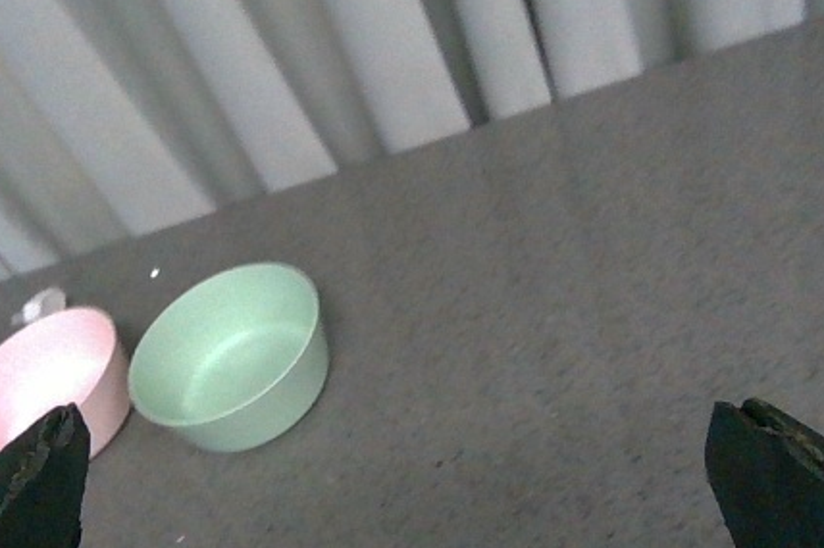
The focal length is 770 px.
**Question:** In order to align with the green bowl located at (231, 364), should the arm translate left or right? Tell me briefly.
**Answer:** That's left.

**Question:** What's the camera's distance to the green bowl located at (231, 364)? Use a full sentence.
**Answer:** The camera is 479 mm from the green bowl located at (231, 364).

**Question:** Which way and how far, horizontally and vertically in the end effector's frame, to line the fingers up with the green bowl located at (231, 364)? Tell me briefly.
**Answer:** Move 59 mm to the left and 232 mm down.

